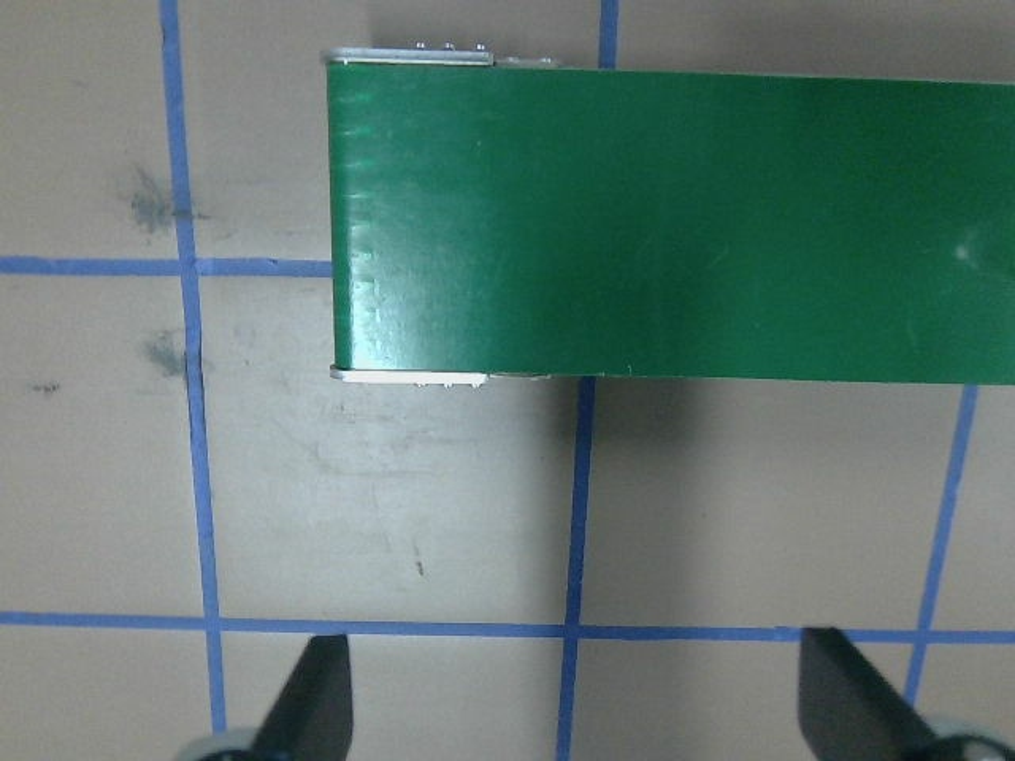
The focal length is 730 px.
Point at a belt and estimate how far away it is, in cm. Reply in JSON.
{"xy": [666, 222], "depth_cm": 36.1}
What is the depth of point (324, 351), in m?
0.45
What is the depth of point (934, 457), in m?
0.47
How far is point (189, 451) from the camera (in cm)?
46.1
